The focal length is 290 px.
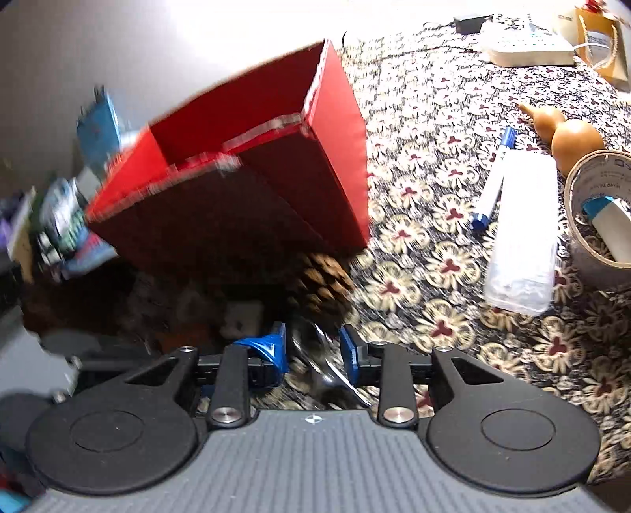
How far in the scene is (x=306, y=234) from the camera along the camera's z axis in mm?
227

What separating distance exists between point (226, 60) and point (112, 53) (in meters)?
0.355

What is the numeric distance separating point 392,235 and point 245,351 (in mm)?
176

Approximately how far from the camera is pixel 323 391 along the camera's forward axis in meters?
0.187

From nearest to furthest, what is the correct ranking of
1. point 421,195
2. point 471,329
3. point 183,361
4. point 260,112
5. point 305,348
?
point 183,361 < point 471,329 < point 305,348 < point 421,195 < point 260,112

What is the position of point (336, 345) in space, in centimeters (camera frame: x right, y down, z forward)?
(1.6, 6.4, 20.2)

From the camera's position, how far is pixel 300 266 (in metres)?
0.197

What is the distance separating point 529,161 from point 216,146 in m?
0.369

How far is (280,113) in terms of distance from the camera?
32.3 cm

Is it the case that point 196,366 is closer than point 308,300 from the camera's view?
Yes

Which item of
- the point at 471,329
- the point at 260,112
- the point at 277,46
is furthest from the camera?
the point at 277,46

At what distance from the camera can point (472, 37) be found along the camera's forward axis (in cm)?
37.5

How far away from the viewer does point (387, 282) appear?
21.3 cm

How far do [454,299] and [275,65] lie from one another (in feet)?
0.951

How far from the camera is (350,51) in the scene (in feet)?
1.651

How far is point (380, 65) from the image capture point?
0.415 meters

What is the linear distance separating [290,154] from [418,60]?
0.388 m

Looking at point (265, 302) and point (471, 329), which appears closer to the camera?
point (471, 329)

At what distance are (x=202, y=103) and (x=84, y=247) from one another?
1.784ft

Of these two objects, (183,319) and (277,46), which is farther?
(277,46)

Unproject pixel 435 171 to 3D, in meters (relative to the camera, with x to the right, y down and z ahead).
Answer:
(0.113, -0.078, 0.248)

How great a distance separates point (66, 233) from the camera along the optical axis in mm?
563

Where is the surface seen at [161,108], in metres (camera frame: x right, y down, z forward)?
(-0.443, -0.427, 0.689)
